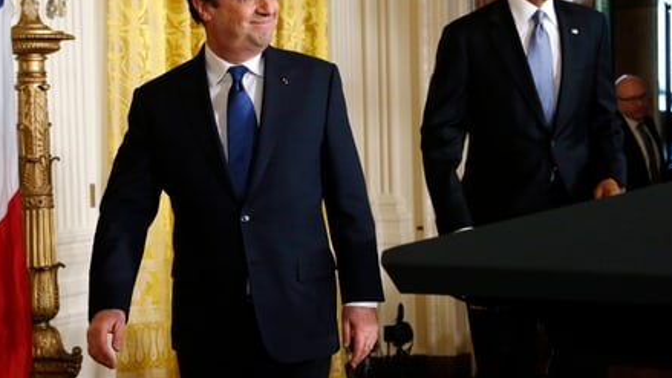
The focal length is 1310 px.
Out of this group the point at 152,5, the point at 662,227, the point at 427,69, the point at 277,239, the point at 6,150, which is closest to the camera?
the point at 662,227

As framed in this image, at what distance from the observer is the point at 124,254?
9.00ft

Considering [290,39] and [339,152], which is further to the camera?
[290,39]

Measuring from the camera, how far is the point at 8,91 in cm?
353

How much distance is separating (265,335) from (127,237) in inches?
14.8

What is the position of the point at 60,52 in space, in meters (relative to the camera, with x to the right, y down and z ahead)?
(-1.03, -0.51, 4.85)

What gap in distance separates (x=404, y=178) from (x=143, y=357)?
7.13 ft

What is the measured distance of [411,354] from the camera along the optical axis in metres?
6.83

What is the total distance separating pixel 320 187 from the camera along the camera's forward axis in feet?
9.17

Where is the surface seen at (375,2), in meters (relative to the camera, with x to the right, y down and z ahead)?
(0.21, -0.97, 6.81)

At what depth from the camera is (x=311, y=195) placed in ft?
9.06

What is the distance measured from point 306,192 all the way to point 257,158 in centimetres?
13

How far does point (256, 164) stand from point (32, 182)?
4.92 ft

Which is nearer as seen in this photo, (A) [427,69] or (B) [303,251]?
(B) [303,251]

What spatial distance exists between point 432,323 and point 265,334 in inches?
167

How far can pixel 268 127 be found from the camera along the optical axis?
2700 mm

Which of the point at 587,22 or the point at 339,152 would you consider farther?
the point at 587,22

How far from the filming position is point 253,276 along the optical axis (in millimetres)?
2673

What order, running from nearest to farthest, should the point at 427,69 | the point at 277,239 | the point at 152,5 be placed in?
the point at 277,239, the point at 152,5, the point at 427,69

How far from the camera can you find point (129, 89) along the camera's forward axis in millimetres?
5096

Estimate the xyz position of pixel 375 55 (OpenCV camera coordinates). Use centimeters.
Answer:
(21, -69, 680)

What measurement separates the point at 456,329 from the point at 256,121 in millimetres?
4281

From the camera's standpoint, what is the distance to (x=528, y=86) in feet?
12.1
